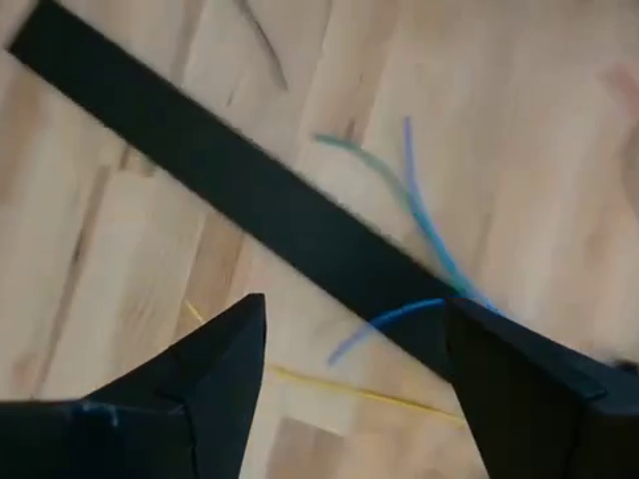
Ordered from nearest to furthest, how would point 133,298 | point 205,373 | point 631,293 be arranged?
1. point 205,373
2. point 631,293
3. point 133,298

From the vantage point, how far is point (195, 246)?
289mm

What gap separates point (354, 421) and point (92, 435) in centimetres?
26.1

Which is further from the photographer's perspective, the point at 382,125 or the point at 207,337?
the point at 382,125

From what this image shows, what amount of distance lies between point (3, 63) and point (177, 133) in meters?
0.145

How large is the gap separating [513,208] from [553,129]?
53 millimetres

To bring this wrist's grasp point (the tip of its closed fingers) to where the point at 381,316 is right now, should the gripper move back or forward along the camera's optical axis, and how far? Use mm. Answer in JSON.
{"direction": "forward", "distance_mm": 164}

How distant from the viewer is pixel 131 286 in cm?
29.4

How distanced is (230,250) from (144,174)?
0.080 meters

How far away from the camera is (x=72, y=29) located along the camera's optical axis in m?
0.303

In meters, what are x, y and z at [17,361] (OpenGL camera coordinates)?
(-0.214, -0.086, -0.304)

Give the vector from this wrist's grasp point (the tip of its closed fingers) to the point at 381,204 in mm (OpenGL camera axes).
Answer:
(29, 41, -165)

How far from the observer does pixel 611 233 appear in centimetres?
25.7

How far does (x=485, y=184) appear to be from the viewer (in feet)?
0.875

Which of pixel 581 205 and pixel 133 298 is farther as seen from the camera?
pixel 133 298

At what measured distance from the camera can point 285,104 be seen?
283mm

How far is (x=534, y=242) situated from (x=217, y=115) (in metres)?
0.218

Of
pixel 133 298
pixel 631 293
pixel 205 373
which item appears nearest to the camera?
pixel 205 373

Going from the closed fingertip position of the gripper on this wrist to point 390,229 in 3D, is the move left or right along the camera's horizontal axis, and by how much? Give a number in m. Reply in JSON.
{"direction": "right", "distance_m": 0.035}

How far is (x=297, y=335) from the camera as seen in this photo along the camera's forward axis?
279mm

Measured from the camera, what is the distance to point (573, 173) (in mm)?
261

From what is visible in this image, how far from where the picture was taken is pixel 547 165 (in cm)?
26.2

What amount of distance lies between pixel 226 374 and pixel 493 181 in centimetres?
23.8

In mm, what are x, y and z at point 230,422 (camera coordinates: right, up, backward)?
(-15, -32, -75)

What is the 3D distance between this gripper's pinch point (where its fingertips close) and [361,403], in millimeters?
186

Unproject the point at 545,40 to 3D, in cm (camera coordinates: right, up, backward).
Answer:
(13.8, 12.2, -26.4)

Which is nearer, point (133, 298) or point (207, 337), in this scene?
point (207, 337)
